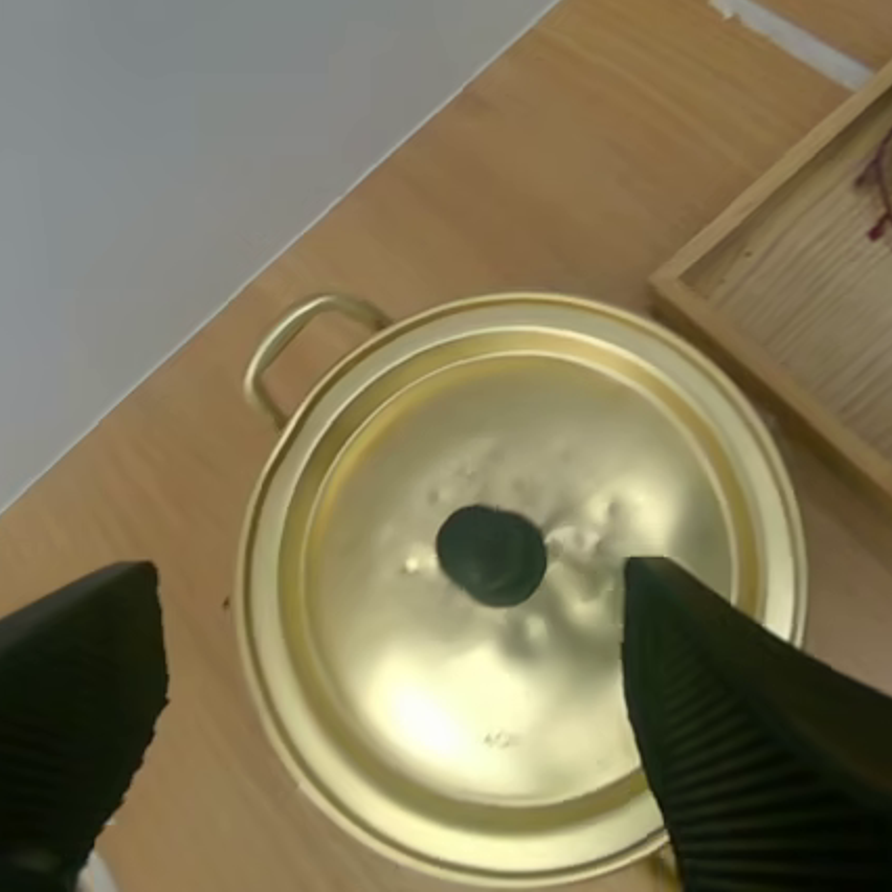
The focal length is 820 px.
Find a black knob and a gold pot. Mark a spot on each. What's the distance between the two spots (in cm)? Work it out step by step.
Black knob: at (493, 551), depth ≈ 21.5 cm
Gold pot: at (447, 712), depth ≈ 23.3 cm
Difference across the image ≈ 5.2 cm
Depth difference = 23.3 - 21.5 = 1.8 cm
Straight-line distance = √(difference across the image² + depth difference²) = √(5.2² + 1.8²) = 5.5 cm
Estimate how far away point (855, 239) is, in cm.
30.8
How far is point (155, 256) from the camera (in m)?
0.345
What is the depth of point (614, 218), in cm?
35.0
